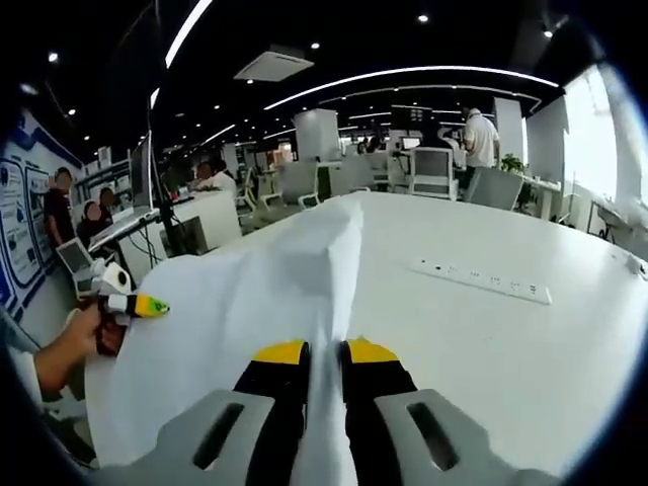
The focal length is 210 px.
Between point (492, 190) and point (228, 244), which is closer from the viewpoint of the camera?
point (228, 244)

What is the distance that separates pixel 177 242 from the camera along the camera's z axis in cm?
69.2

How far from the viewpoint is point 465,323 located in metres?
0.22

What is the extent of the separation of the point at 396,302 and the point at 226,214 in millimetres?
1951

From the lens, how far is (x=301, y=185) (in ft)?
7.44

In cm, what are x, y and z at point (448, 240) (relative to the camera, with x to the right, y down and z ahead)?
(29.1, -1.3, 44.3)

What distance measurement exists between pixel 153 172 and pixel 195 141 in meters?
5.93

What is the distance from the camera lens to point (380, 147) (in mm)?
3686

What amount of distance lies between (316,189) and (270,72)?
7.515 ft

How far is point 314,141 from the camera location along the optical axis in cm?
610.2

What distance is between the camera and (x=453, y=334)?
21.0 centimetres

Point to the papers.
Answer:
[273, 294]

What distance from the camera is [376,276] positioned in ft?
1.15

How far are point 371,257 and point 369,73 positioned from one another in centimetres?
428.0

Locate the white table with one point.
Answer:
(527, 344)

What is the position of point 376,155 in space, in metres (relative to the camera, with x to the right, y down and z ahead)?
(0.865, -1.518, 3.277)

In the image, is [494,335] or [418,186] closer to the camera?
[494,335]

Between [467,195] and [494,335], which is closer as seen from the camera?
[494,335]

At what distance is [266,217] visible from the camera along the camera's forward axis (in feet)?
7.13
